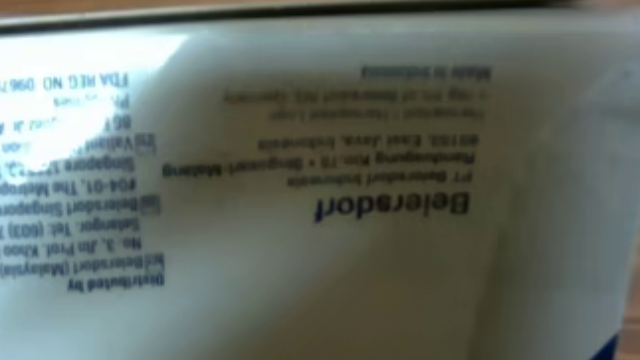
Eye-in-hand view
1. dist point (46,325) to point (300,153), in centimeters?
Approx. 2.8 centimeters
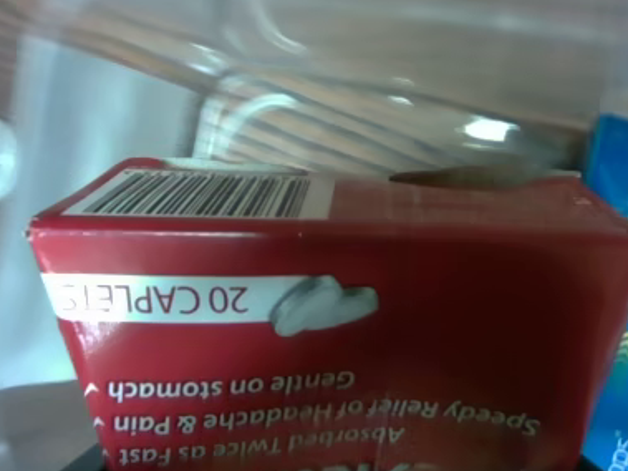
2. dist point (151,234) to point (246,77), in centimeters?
Approx. 13.2 centimeters
